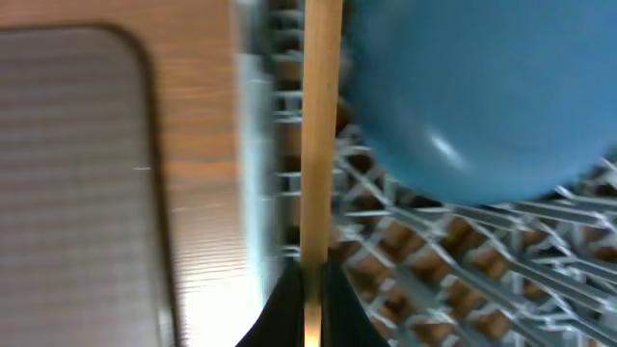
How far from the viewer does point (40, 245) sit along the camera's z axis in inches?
10.50

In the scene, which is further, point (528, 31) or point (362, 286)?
point (362, 286)

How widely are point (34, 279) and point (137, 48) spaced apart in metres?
0.218

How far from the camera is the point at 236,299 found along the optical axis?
27.6 cm

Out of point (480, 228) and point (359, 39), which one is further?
point (480, 228)

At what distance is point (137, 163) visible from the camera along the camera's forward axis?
26.7 centimetres

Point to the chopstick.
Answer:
(320, 126)

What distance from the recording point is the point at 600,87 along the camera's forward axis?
18.0 cm

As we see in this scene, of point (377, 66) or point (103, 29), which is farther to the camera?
point (103, 29)

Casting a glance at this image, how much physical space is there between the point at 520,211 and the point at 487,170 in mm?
118

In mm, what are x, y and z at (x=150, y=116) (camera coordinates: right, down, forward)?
(-134, -48, 269)

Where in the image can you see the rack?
(463, 265)

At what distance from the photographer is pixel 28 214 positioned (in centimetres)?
26.6

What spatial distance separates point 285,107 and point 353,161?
0.072m

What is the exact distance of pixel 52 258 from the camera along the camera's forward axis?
26.7cm

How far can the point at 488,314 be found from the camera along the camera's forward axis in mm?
278

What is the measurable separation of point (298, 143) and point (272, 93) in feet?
0.161

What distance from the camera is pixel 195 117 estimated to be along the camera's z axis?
0.271 m

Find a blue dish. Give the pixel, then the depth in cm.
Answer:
[482,96], 17.5 cm

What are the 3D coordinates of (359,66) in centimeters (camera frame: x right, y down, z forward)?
(3.3, -6.5, 19.3)
